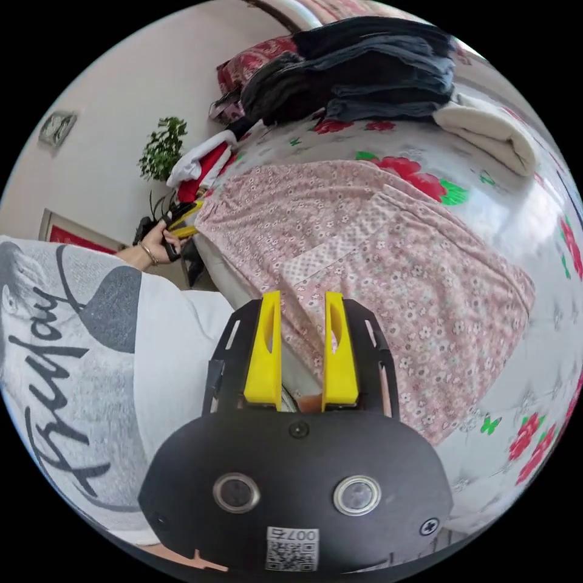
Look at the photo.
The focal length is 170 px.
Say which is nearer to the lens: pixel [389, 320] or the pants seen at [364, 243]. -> Pixel [389, 320].
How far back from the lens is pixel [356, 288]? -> Approximately 21.8 centimeters.
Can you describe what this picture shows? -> A fisheye view shows a black gripper with yellow jaws over a pink floral garment laid on a flower-printed cover, with folded clothes stacked behind it and a person at the left.
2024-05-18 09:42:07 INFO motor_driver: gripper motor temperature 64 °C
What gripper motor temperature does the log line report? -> The log line reports a gripper motor temperature of 64 °C.
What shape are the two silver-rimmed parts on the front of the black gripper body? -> Round
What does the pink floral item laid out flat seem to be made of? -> Soft fabric
